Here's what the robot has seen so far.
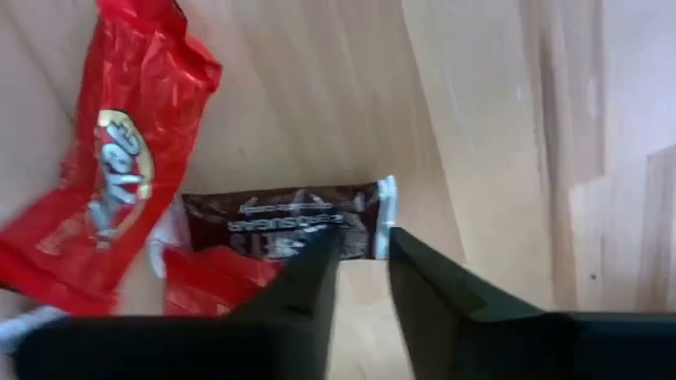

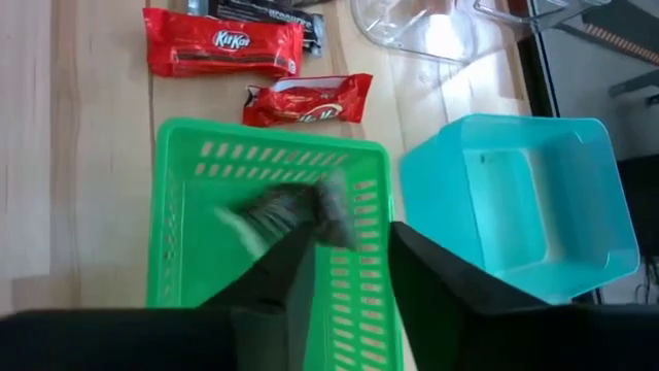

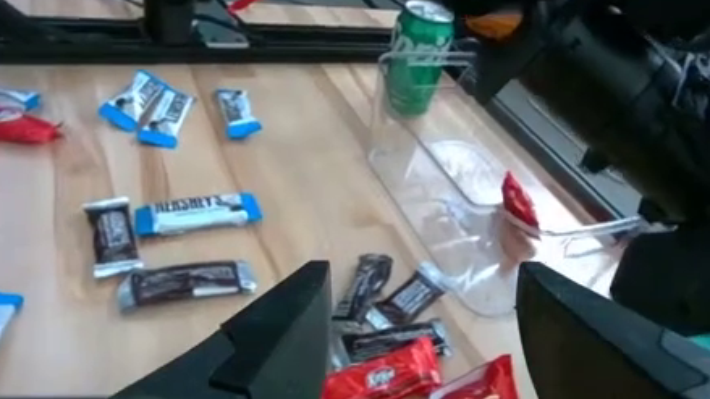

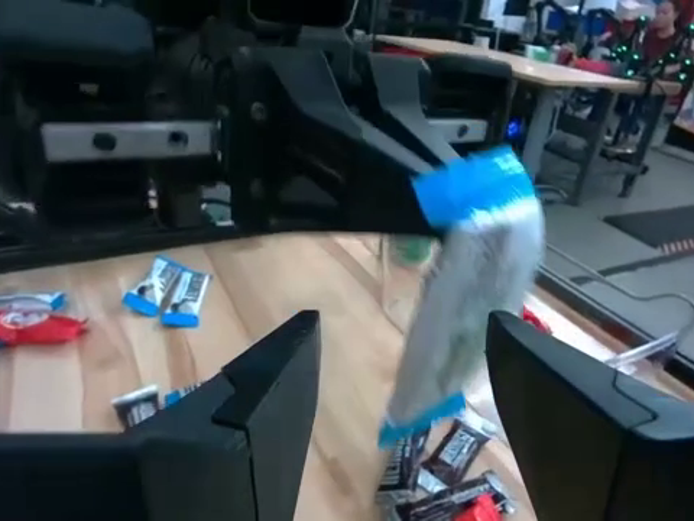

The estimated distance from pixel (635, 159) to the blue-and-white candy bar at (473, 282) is 419 centimetres.
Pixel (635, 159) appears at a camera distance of 357 centimetres.
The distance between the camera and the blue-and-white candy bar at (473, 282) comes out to 12 centimetres.
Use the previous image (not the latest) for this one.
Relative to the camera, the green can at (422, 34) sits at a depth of 56 centimetres.
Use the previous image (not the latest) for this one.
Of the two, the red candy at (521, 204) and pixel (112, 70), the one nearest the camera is the red candy at (521, 204).
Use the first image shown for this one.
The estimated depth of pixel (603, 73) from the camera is 10 centimetres.
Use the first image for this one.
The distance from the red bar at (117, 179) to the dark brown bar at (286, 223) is 4 centimetres.
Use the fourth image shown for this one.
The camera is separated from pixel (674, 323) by 202 centimetres.
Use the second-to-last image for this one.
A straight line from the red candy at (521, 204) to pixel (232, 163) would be 28 centimetres long.
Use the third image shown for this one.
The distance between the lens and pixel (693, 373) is 6 centimetres.
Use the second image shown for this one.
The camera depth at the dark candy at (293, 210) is 19 centimetres.
